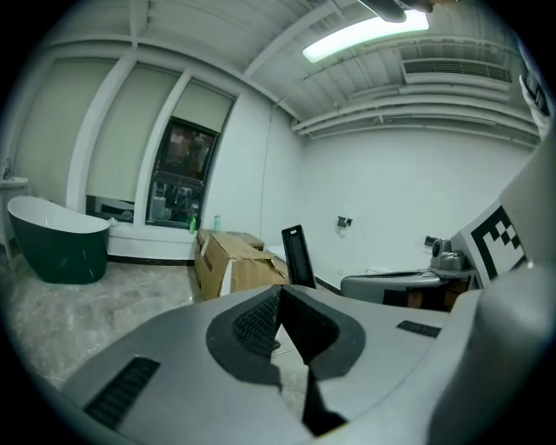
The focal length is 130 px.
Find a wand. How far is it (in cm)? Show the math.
Pixel: (299, 256)
Edges: (285, 261), (308, 255)
Size in the image = √((308 − 285)² + (261 − 255)²) = 24 px
Real size ≈ 4.2 cm
Depth = focal length × real size / size in the image = 130 × 4.2 / 24 = 22.8 cm
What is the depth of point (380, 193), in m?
1.413
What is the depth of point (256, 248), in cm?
152.5
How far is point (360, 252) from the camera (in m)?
1.516
